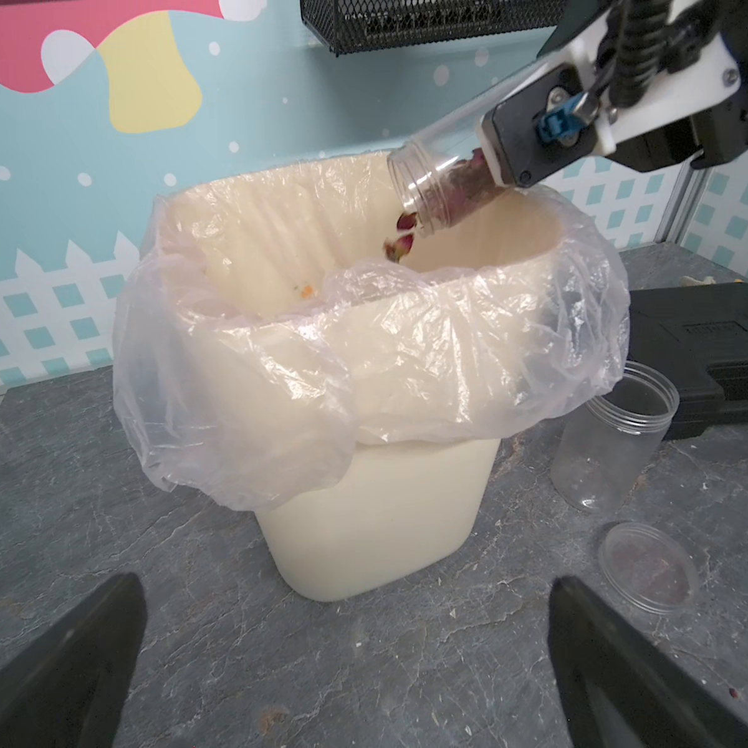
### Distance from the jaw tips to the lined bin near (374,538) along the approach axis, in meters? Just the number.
0.139

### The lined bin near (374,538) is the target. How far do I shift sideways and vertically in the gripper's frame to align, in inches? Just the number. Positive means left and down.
-0.9, 5.5

